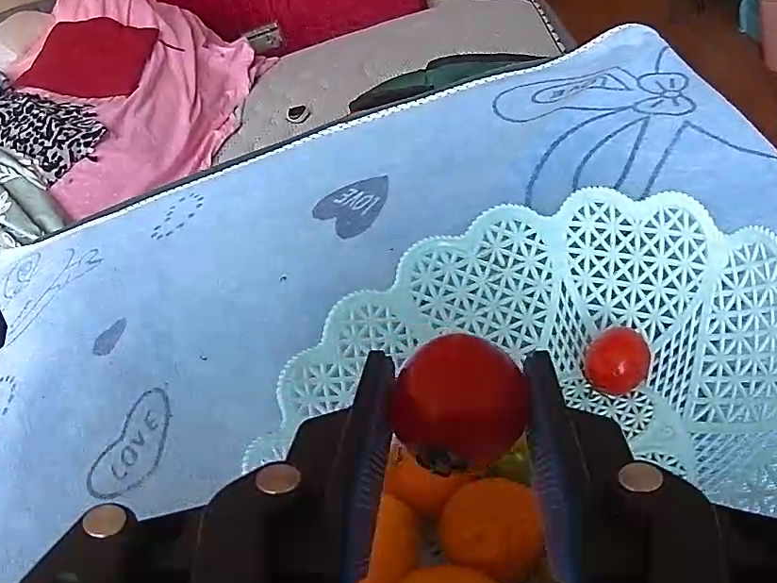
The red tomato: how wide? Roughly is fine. ~0.03 m
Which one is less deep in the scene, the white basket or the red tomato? the red tomato
